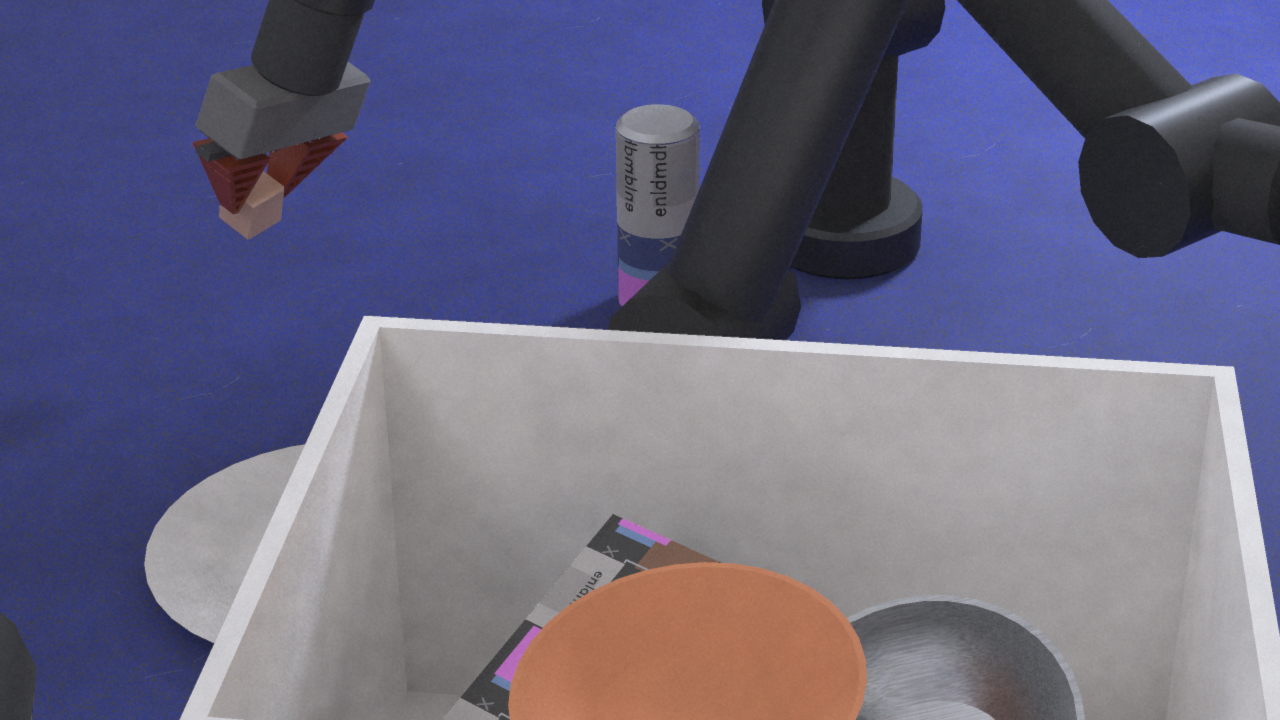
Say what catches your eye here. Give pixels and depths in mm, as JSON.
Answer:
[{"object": "block", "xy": [257, 208], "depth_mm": 1432}]

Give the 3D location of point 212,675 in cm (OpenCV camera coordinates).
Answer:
(-15.9, 11.7, 86.7)

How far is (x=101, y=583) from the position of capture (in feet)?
4.211

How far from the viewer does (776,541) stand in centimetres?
111.9

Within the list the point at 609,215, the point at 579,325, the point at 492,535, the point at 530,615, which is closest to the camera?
the point at 530,615

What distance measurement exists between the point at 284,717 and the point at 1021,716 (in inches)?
11.87

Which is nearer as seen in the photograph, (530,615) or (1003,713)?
(1003,713)

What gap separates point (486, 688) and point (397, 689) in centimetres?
16.5

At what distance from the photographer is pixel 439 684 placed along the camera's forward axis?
1192 millimetres

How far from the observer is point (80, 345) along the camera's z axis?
1503 mm

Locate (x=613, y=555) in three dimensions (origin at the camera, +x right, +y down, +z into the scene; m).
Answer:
(-0.012, 0.089, 1.058)

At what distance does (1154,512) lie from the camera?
108.3 centimetres

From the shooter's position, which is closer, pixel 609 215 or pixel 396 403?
pixel 396 403

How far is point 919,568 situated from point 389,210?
66.0 cm

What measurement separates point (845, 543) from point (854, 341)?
0.399 metres

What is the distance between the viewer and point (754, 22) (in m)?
1.944

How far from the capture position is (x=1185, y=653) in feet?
3.557

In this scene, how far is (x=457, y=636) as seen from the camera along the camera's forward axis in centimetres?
117.5
